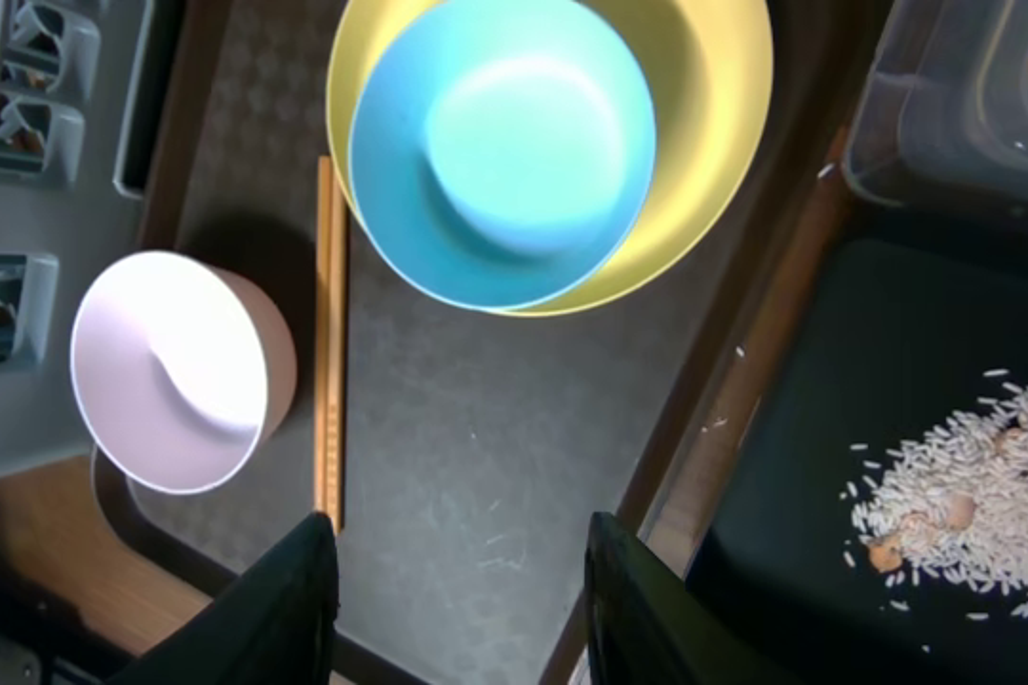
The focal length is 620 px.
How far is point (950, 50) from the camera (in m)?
0.223
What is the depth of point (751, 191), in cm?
25.3
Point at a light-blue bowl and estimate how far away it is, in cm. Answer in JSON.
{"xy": [503, 145], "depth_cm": 27.8}
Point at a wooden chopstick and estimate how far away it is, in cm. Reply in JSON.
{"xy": [334, 210], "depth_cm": 30.7}
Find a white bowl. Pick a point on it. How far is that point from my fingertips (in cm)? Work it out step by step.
Where the fingertips would meet: at (451, 566), depth ≈ 9.5 cm
White bowl: at (181, 345), depth ≈ 34.7 cm
Forward = object depth − fingertip depth = 34.7 − 9.5 = 25.2 cm
Right of the fingertips ≈ -15.3 cm
Down from the fingertips ≈ -3.2 cm
Total distance = √(forward² + right² + down²) = √(25.2² + (-15.3)² + (-3.2)²) = 29.7 cm
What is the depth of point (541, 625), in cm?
30.7
